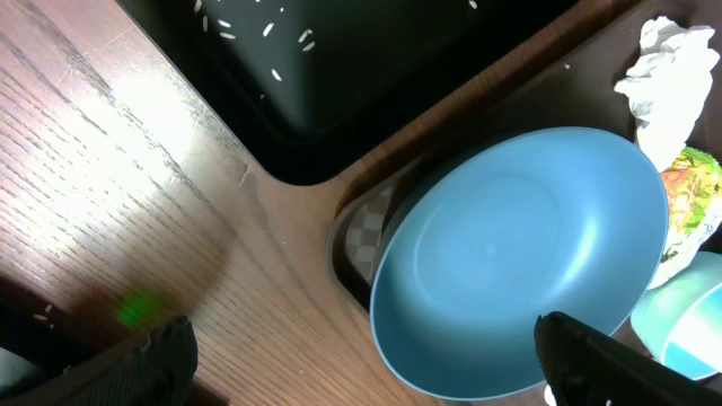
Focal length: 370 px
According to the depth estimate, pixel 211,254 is 22.9 centimeters from the camera.
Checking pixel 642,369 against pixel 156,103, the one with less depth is pixel 642,369.
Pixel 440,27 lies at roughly 19.9 centimeters from the camera.
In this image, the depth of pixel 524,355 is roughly 28.5 centimeters.
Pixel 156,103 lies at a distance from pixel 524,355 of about 30.4 centimeters.
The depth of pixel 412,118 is 18.2 centimeters.
